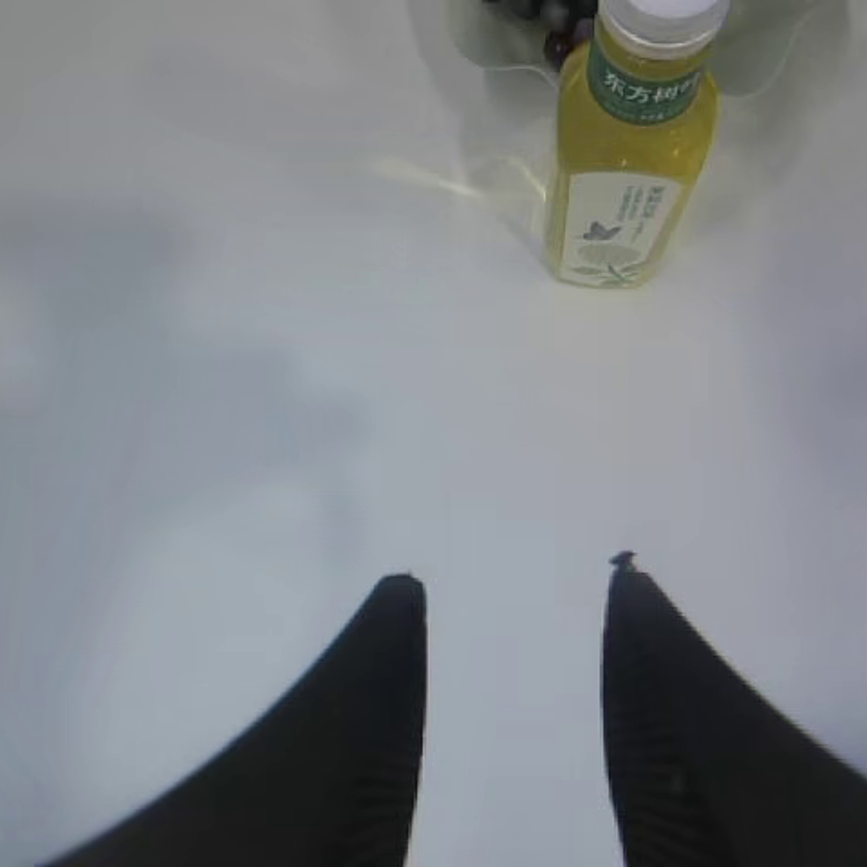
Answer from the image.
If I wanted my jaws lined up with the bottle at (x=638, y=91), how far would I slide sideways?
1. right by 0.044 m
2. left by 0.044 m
1
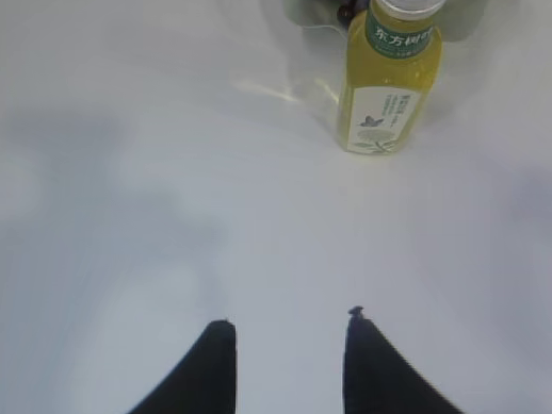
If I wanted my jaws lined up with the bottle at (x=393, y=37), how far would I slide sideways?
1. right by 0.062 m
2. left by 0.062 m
1
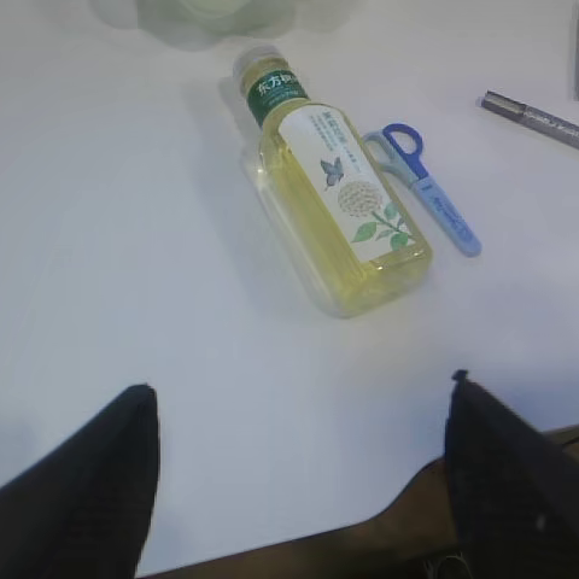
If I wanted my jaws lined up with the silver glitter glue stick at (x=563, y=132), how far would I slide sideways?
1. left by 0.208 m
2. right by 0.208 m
2
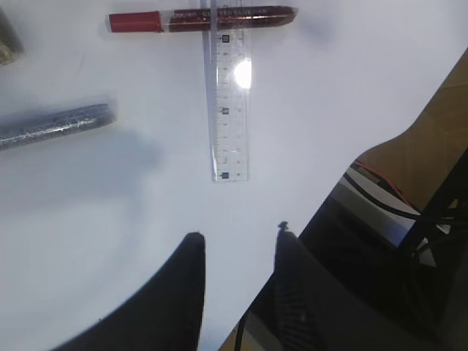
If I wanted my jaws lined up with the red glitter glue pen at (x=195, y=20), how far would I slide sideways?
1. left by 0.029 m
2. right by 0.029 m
1
